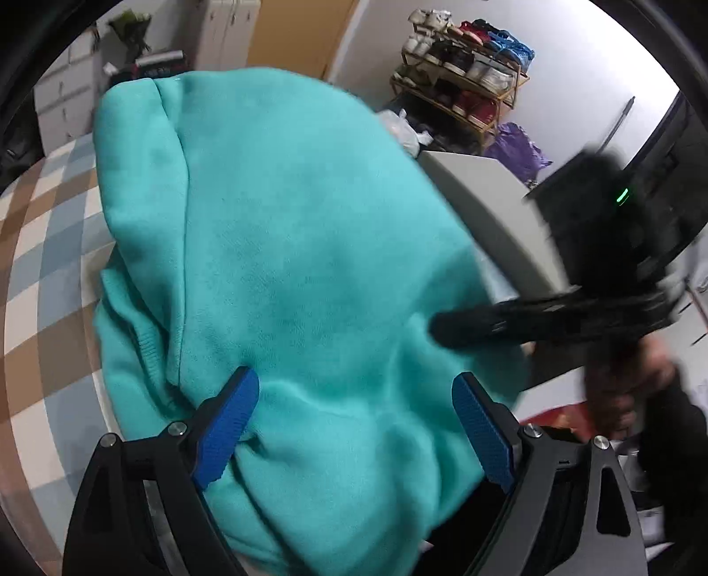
[request] Work out which of the spot at (365, 279) and the spot at (240, 272) is closer to the camera.
[reply] the spot at (240, 272)
[request] How far into the scene is the spot at (291, 233), counting from the camera? In cm, please.
[reply] 11.5cm
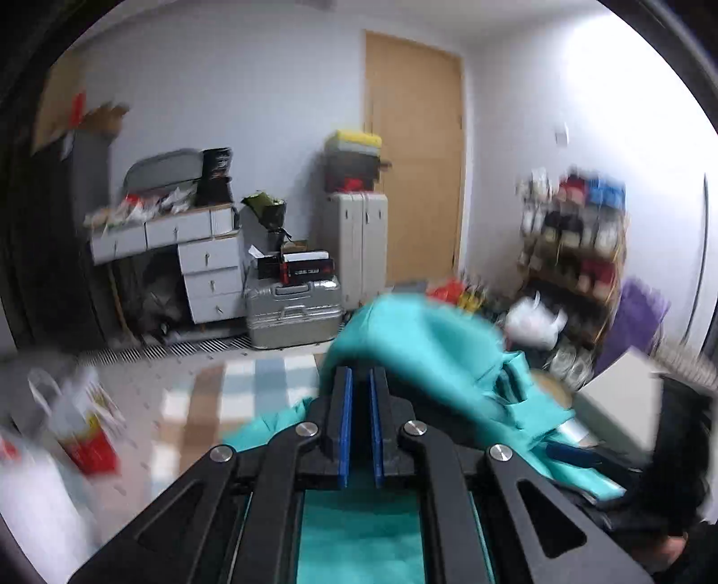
[request] Work out which of the spot at (128, 241) and the spot at (390, 418) is closer to the camera.
[reply] the spot at (390, 418)
[request] How far into the scene is the spot at (325, 150), counting from the camera? In cm, please.
[reply] 159.7cm
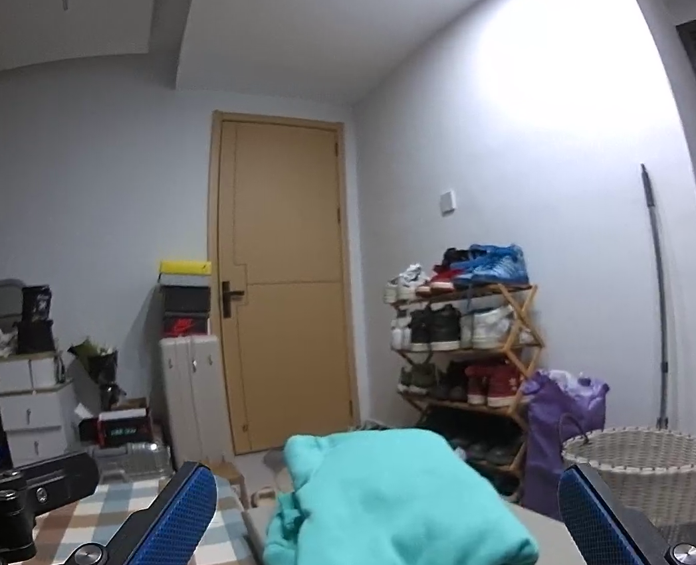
[request] Work out which of the spot at (134, 135) and the spot at (605, 391) is closer to the camera.
[reply] the spot at (605, 391)
[request] How far into the scene is the spot at (607, 155), counting from the camera? In cm, please.
[reply] 108.8cm
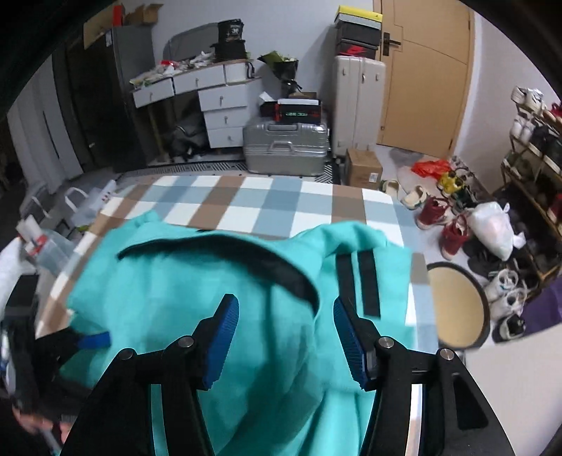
[request] Work out which of the spot at (342, 258) and the spot at (379, 112) is closer to the camera.
[reply] the spot at (342, 258)
[request] How far into the scene is the spot at (385, 169), counting from the camera? In cm, please.
[reply] 126.0cm
